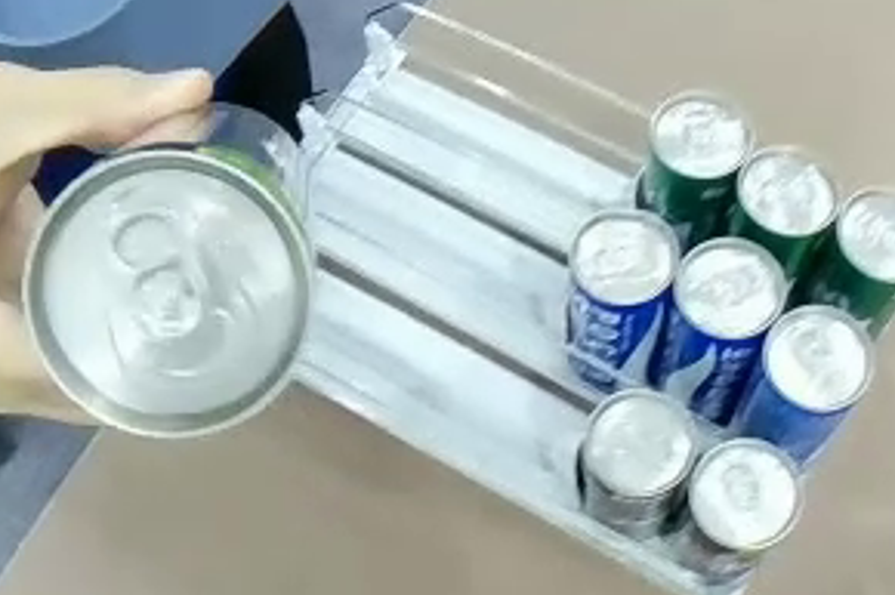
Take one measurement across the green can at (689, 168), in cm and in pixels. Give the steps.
Physical size: about 4.4 cm
Opposite edges: (649, 156), (735, 182)
Apparent size = sqrt((735 - 649)^2 + (182 - 156)^2) = 90 px
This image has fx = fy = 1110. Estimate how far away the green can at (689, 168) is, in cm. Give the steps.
Distance from the camera = focal length * physical size / apparent size = 1110 * 4.4 / 90 = 54.3 cm
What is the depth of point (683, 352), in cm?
54.5
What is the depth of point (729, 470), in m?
0.498
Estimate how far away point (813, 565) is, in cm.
61.0
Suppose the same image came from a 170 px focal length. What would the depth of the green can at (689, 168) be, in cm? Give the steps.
Distance from the camera = focal length * physical size / apparent size = 170 * 4.4 / 90 = 8.3 cm
